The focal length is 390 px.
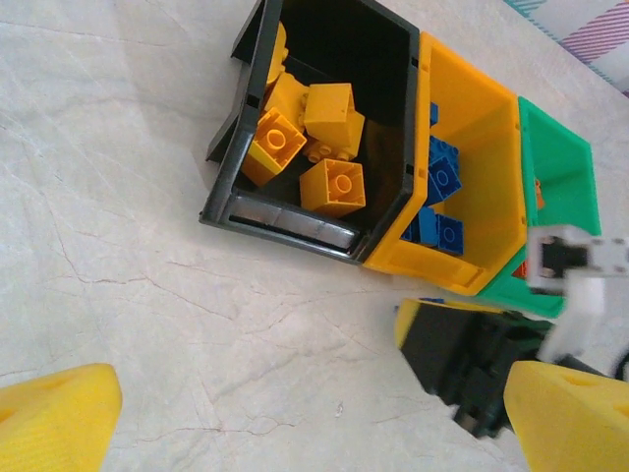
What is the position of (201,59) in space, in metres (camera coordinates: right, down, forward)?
(-0.079, -0.131, 0.284)

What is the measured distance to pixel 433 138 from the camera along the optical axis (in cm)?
35.5

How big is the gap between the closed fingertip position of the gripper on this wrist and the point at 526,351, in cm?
15.7

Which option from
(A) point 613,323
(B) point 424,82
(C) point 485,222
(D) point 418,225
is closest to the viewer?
(B) point 424,82

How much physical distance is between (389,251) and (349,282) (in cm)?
4.9

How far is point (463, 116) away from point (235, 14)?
0.216 m

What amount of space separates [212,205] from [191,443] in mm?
142

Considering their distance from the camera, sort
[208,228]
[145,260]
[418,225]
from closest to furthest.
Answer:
[145,260], [208,228], [418,225]

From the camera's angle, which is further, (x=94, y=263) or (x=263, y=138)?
(x=263, y=138)

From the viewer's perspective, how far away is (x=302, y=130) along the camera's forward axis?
10.69 inches

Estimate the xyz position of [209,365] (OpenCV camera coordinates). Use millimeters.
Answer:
(-62, 80, 241)

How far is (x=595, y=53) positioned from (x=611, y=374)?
52.2cm

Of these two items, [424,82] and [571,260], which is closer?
[571,260]

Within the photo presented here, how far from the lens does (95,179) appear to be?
0.231 meters

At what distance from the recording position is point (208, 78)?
11.15 inches

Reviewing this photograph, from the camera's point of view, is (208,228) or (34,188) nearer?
(34,188)

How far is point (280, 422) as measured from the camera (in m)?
0.256

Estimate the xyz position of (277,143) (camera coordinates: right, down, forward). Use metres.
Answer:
(-0.021, -0.062, 0.254)

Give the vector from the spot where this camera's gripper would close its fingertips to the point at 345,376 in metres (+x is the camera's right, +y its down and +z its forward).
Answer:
(0.027, 0.068, 0.195)

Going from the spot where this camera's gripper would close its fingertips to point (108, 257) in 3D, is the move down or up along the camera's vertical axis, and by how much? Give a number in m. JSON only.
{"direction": "up", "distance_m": 0.023}

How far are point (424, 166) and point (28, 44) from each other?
0.256 meters

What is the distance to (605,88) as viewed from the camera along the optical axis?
0.657 meters

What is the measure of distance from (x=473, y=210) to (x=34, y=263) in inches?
13.03

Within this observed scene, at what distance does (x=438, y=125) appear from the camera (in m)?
0.360

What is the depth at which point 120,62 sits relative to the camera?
25.3 centimetres

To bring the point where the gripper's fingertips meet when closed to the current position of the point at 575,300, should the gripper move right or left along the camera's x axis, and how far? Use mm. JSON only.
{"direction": "right", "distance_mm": 135}

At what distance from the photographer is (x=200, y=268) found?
251 millimetres
